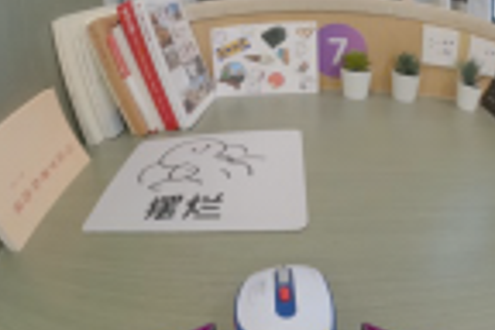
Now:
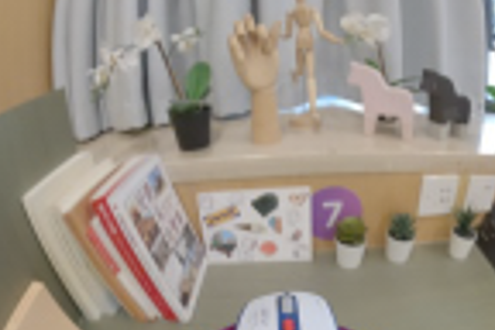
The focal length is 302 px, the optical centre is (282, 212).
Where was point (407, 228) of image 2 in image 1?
[411, 63]
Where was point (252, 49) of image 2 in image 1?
out of view
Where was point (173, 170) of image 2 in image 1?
[191, 10]
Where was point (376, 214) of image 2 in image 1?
[380, 57]
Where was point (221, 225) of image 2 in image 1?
[232, 56]
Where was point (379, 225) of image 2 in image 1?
[384, 68]
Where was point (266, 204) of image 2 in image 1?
[275, 36]
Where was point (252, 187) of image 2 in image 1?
[262, 21]
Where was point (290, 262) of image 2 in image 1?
[297, 94]
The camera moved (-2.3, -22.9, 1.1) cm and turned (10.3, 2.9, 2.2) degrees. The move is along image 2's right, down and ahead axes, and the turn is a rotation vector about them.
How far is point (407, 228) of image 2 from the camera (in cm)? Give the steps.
Match in image 1: (411, 63)
Lens distortion: too large to triangulate
Depth: about 54.4 cm
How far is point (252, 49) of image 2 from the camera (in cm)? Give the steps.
Match in image 1: out of view, so can't triangulate
Depth: about 47.8 cm
